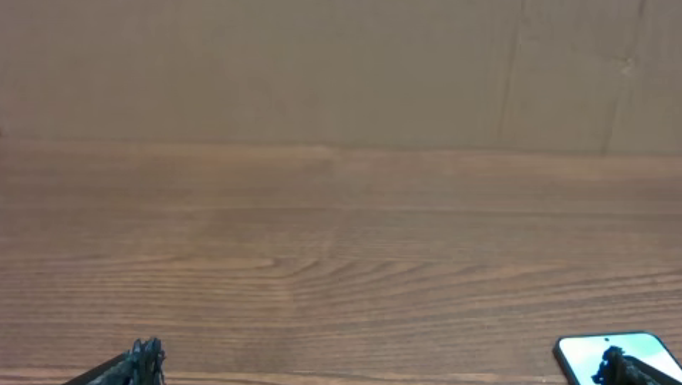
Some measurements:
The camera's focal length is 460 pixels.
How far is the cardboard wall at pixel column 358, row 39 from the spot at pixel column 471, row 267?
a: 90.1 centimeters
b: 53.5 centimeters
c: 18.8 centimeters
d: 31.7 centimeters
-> d
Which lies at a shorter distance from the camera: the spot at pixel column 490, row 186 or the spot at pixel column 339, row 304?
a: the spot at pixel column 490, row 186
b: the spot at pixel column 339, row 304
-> b
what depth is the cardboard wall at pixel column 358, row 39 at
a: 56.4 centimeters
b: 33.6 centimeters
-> a
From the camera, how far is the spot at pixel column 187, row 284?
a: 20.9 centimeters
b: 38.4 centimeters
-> b
